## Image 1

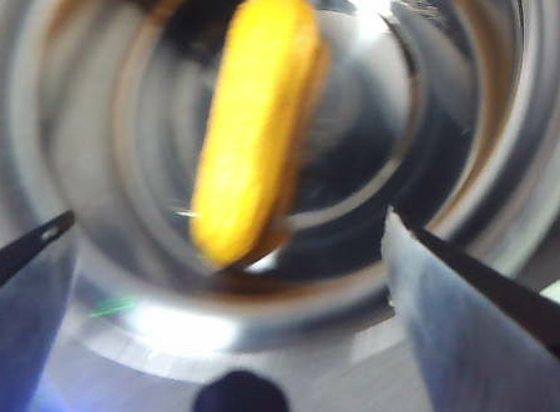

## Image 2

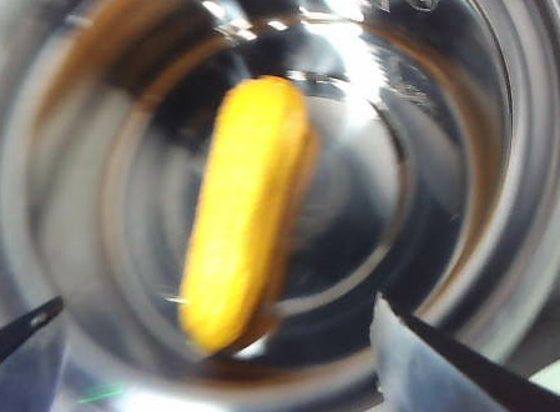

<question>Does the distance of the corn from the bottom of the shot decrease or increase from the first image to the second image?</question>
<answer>decrease</answer>
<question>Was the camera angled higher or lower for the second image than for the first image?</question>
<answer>higher</answer>
